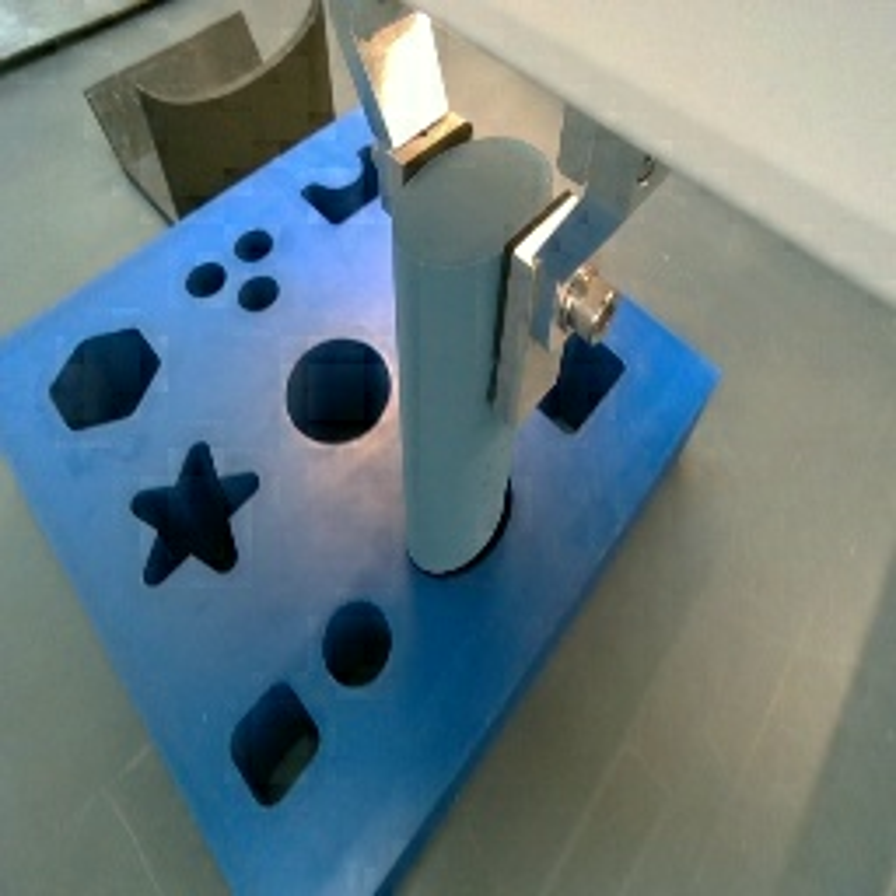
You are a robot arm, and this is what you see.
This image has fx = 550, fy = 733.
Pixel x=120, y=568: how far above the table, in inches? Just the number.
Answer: 2.0
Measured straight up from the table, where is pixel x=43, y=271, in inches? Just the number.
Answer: 0.0
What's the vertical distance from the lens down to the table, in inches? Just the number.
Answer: 8.8
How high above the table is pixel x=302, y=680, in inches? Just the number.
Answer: 2.0
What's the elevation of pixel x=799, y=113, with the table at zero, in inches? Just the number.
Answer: 7.5
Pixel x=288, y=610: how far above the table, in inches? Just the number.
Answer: 2.0
